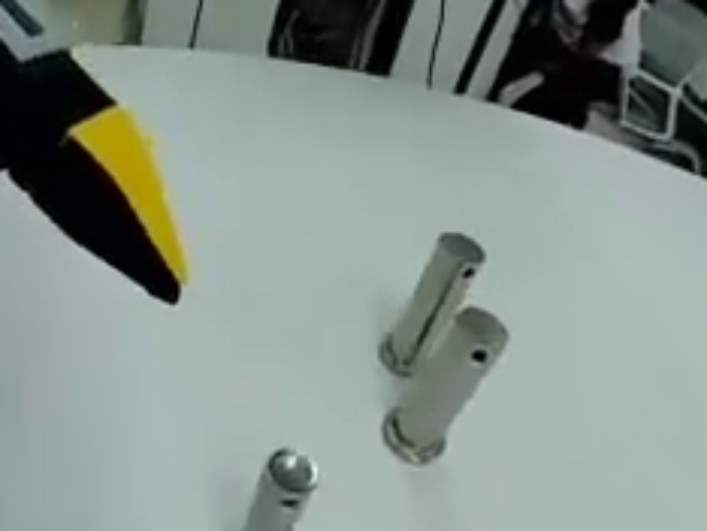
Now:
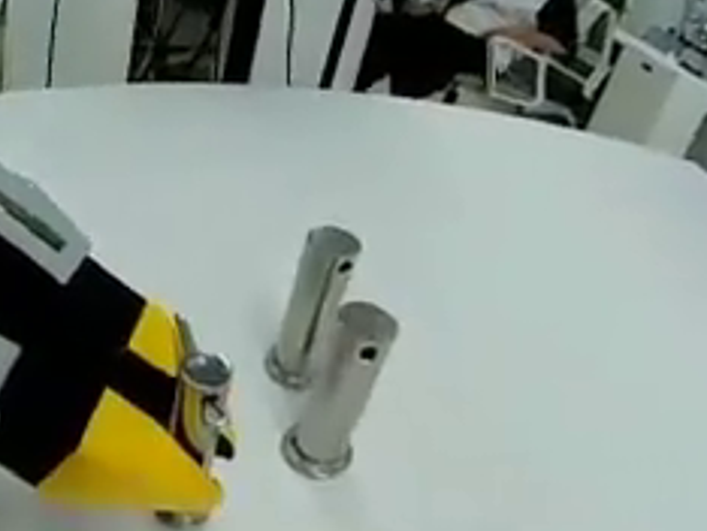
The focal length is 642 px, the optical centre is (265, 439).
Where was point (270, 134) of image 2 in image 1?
[404, 131]
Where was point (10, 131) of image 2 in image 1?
[160, 89]
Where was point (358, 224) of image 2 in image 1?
[483, 235]
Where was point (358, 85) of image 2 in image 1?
[491, 95]
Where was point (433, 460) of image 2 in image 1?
[516, 466]
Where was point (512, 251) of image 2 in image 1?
[619, 286]
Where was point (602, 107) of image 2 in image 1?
out of view
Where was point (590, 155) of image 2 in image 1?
out of view
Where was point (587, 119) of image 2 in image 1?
out of view
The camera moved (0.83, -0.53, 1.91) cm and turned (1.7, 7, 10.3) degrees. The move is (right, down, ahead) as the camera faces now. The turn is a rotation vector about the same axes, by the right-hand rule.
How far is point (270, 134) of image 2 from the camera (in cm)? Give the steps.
Match in image 1: (404, 131)
Lens distortion: too large to triangulate
Estimated depth ≈ 42.3 cm
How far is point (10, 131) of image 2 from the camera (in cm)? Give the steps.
Match in image 1: (160, 89)
Lens distortion: too large to triangulate
Estimated depth ≈ 36.9 cm
